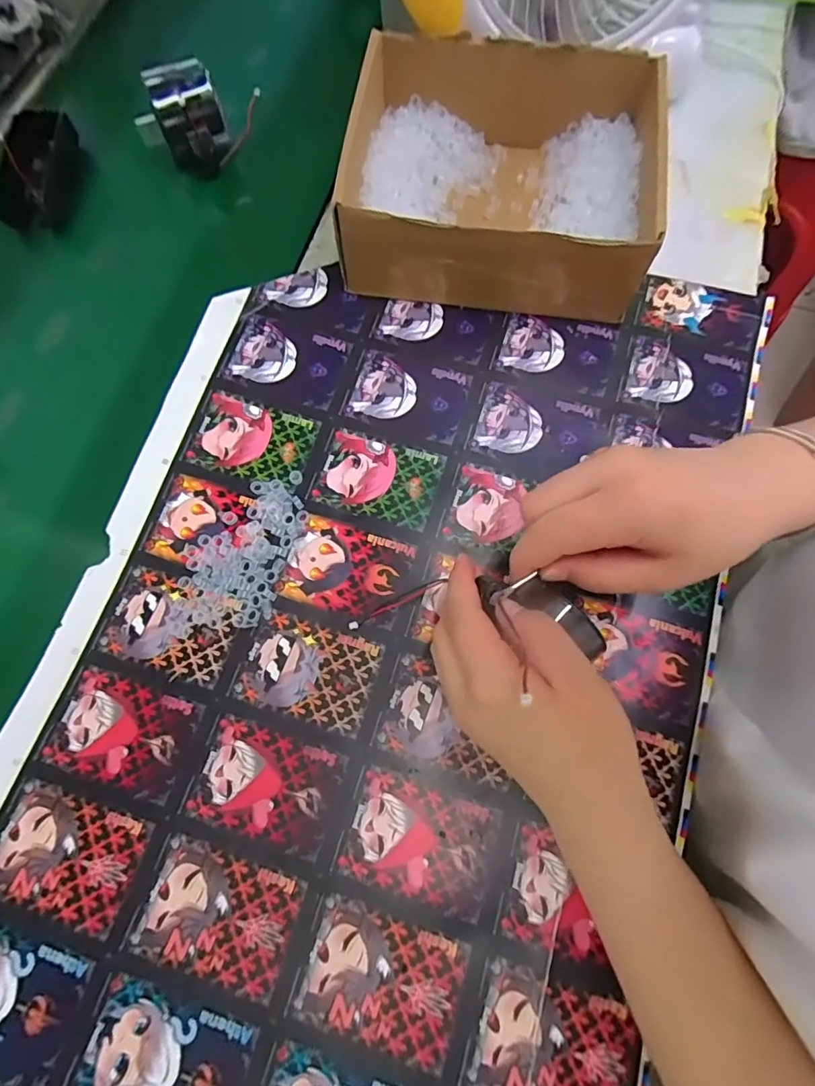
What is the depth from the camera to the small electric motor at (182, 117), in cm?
42.2
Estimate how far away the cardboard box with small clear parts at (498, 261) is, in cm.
36.8
